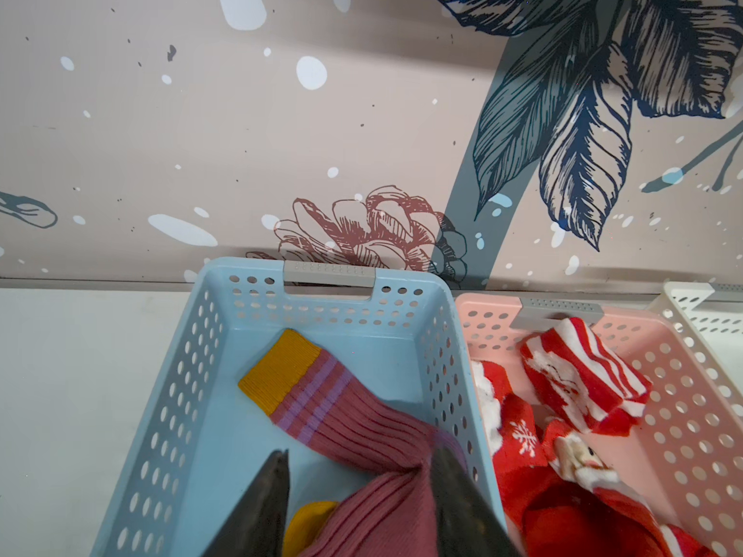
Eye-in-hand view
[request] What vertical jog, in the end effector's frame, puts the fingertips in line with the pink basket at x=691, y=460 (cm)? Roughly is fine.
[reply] down: 16
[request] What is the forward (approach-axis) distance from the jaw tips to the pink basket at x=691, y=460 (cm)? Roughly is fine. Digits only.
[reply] 11
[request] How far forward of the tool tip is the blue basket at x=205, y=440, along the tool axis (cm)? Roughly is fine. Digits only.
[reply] 11
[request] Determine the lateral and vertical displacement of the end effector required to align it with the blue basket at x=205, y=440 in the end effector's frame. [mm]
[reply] left: 121, then down: 140
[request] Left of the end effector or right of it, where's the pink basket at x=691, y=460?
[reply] right
